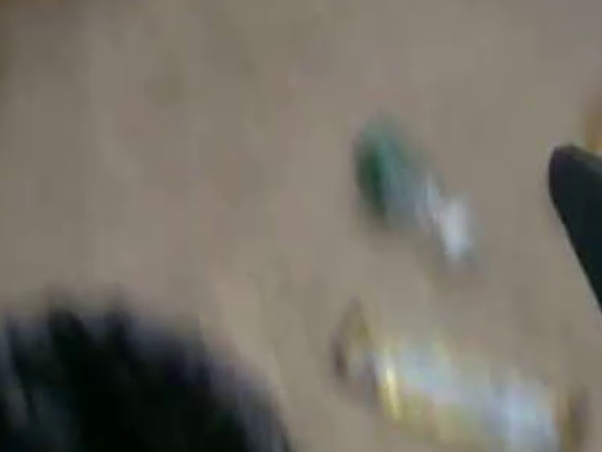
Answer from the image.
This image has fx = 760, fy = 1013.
[request] Estimate the camera's range to the spot at pixel (62,274). Report lengths in inches.
[reply] 33.6
[request] I'm wondering how far the spot at pixel (239,277) is from the spot at pixel (149,212). Report lengths in inches.
[reply] 6.4
[request] Between the spot at pixel (293,5) and the spot at pixel (239,277), which is further from where the shot was taken?
[reply] spot at pixel (293,5)
[request] State how much farther from the camera the spot at pixel (254,89) is than the spot at pixel (350,226). Report lengths in inches.
[reply] 9.4
[request] Depth estimate for the spot at pixel (149,212), please. Report lengths in inches.
[reply] 36.1
